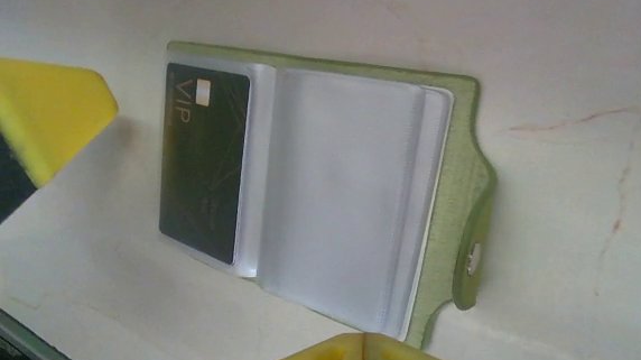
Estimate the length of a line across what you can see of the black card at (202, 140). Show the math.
Physical span ≈ 8.5 cm
Edge pixels: (193, 247), (209, 69)
Apparent span = √((209 − 193)² + (247 − 69)²) = 179 px
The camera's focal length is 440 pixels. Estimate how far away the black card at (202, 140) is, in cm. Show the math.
Distance = focal length × physical span / apparent span = 440 × 8.5 / 179 = 20.9 cm
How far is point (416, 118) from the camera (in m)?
0.16
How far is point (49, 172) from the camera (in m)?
0.11
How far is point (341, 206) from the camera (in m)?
0.18
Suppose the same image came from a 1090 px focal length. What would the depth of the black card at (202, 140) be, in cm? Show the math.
Distance = focal length × physical span / apparent span = 1090 × 8.5 / 179 = 51.8 cm
